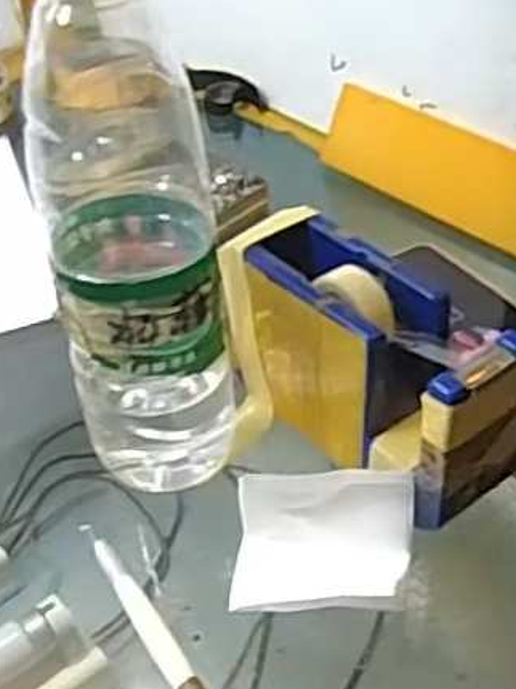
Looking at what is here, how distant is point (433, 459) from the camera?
0.342 metres

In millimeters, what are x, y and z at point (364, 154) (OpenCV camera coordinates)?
(65, -115, 580)

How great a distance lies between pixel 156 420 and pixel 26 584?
24.9 centimetres

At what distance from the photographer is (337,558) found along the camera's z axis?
1.191 feet

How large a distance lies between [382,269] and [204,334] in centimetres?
8.1

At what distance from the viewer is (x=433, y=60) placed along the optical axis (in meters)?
0.539

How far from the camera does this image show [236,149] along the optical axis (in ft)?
2.241

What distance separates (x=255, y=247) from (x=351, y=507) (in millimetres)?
113

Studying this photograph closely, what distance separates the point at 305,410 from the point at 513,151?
8.33 inches

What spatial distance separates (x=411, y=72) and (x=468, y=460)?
28.7cm

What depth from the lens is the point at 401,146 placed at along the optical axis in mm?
561

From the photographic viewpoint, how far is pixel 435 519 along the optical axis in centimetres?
35.7

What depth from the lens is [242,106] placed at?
670mm

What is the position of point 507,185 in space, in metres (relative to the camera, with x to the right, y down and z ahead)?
(0.137, -0.087, 0.524)

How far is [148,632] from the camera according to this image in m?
0.339

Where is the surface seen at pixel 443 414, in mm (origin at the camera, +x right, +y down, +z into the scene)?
(64, 25, 326)

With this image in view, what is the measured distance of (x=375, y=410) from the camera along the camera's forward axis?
370 mm
